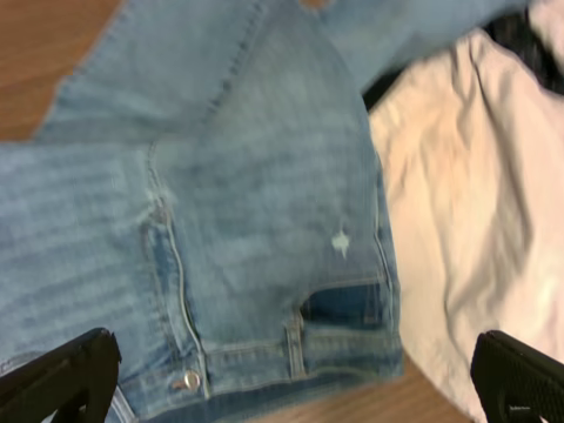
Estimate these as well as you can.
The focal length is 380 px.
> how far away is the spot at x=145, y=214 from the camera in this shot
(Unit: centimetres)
36.5 cm
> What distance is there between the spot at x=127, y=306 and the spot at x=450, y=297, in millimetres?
311 mm
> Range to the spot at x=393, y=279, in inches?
14.1 in
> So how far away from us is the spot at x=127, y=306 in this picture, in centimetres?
36.4 cm
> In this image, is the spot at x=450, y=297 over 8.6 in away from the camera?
yes
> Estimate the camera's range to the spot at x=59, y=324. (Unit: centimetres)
36.3 cm
